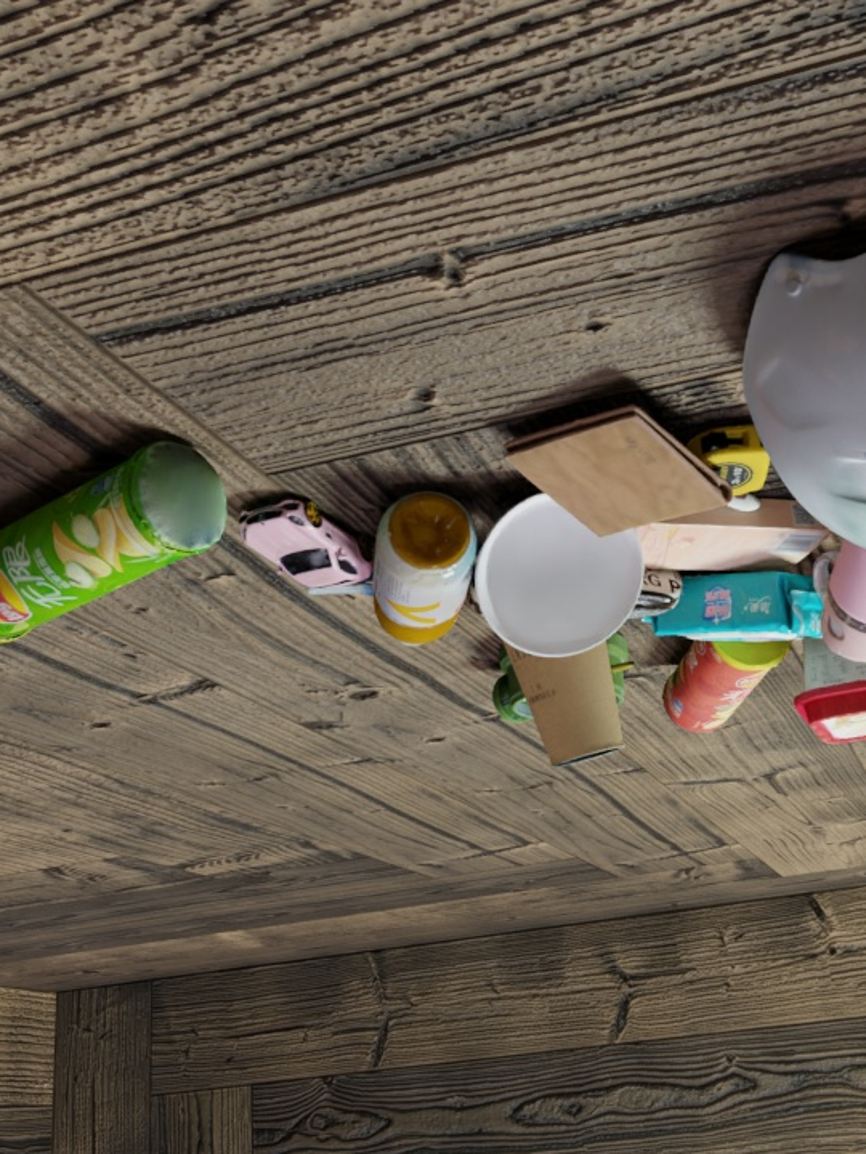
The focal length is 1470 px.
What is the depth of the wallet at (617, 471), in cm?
92.0
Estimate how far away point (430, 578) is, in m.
1.015
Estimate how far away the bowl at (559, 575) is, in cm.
102.3
